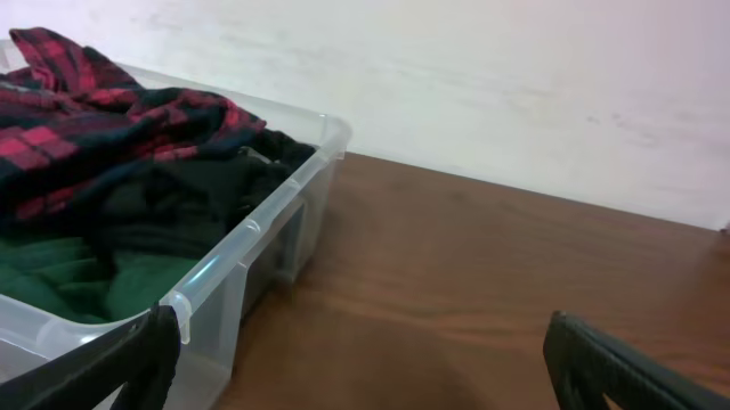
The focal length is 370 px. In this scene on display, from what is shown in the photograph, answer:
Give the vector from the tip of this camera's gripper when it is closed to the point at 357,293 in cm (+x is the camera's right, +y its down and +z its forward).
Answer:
(-0.4, 5.0, 25.4)

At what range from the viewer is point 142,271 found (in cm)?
20.8

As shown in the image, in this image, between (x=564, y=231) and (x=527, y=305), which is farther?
(x=564, y=231)

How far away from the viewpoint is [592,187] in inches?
23.94

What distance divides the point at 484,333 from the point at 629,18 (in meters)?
0.470

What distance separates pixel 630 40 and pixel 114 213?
63.2 centimetres

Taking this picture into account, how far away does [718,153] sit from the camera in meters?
0.557

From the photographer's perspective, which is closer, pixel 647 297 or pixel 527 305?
pixel 527 305

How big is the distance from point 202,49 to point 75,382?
623mm

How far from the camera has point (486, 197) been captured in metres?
0.565

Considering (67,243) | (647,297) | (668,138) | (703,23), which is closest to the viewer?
(67,243)

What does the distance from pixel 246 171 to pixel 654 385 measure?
21.7 centimetres

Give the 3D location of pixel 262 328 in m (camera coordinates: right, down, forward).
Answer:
(-0.080, 0.101, 0.298)

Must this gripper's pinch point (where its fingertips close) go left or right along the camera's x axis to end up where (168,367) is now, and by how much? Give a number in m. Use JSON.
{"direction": "left", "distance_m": 0.047}

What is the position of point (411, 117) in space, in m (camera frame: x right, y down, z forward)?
(0.079, -0.137, 0.594)

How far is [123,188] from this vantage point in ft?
0.667

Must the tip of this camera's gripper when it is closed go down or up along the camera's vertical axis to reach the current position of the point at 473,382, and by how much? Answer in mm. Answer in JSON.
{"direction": "down", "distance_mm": 103}

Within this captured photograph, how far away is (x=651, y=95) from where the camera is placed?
532mm

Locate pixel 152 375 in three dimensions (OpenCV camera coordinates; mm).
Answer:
(-48, 40, 84)

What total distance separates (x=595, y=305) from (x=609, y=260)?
0.112m

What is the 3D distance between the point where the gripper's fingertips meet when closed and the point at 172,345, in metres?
0.048

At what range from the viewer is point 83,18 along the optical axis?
1.912 feet

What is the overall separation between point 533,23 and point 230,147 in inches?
18.42

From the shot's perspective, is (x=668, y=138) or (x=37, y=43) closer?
(x=37, y=43)

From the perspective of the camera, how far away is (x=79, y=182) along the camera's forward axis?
19.6cm

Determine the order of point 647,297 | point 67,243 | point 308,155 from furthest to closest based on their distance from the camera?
point 647,297, point 308,155, point 67,243

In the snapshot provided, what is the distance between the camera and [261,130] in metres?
0.282
